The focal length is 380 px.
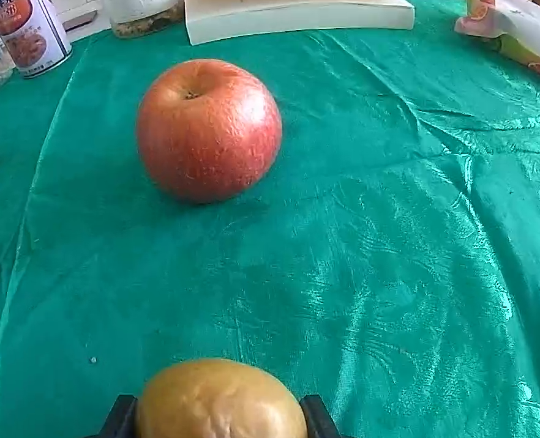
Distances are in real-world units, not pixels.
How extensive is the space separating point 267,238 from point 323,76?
0.144 meters

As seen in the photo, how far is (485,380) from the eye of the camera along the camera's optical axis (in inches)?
4.65

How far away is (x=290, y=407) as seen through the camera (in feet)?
0.291

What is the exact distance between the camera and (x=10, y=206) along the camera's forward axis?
0.645ft

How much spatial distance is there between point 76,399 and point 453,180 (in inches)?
8.05

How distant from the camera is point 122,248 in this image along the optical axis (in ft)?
0.545

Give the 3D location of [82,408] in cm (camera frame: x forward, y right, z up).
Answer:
(11.8, -7.2, -7.1)

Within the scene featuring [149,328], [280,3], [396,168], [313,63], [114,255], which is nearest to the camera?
[149,328]

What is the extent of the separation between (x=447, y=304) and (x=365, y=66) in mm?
188

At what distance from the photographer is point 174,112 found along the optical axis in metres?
0.144

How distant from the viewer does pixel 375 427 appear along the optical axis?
111mm

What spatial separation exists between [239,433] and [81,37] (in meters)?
0.459

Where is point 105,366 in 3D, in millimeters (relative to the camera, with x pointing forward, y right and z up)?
(130, -65, -56)

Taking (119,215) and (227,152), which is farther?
(119,215)

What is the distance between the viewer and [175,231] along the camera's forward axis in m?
0.170

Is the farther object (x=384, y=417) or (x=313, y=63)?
(x=313, y=63)

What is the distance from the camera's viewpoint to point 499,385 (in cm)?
11.6
